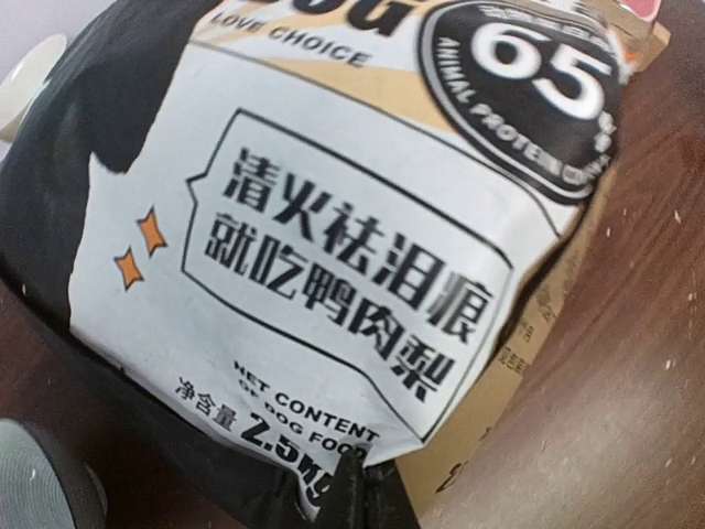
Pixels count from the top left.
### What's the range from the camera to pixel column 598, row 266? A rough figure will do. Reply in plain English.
The camera is 19 centimetres from pixel column 598, row 266.

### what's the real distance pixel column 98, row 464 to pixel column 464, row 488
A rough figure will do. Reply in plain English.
It comes to 23 centimetres.

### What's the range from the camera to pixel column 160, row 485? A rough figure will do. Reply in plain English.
I'd say 18 centimetres.

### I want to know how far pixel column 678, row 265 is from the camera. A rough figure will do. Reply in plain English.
Around 18 centimetres.

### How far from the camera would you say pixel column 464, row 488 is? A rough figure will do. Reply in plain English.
It's about 16 centimetres away.

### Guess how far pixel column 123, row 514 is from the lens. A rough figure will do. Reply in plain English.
Somewhere near 17 centimetres.

